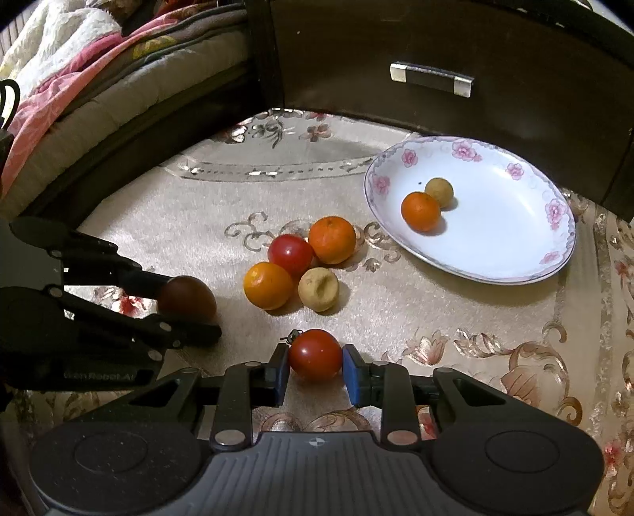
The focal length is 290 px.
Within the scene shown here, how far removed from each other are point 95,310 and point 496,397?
153 mm

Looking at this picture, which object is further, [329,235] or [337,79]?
[337,79]

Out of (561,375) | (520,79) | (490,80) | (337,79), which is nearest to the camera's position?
(561,375)

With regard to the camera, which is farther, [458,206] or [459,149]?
[459,149]

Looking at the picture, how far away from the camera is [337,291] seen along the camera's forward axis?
0.624ft

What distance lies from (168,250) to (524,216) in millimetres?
326

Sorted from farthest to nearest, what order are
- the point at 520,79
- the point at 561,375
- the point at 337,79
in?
the point at 337,79, the point at 520,79, the point at 561,375

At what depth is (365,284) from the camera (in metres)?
0.205

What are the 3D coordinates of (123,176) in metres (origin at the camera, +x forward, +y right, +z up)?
(0.295, -0.248, 0.130)

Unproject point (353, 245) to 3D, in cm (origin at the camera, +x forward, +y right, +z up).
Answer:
(20.8, 2.5, 2.5)

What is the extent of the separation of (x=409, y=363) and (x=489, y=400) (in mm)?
100

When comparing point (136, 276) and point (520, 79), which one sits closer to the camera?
point (136, 276)

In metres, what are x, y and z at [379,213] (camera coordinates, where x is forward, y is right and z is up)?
(0.205, 0.044, 0.048)

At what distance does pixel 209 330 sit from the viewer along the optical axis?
170 millimetres

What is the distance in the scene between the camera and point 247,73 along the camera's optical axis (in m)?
0.386

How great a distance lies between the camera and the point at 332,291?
18.8 centimetres

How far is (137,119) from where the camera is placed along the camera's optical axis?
11.18 inches

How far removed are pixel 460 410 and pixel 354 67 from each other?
36.7 cm

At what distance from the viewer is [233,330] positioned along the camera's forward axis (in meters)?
0.197

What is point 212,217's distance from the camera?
26.9 cm

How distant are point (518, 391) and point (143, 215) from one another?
1.238 feet

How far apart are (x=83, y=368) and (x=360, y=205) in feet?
0.778

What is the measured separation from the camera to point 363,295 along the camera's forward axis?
0.201 meters
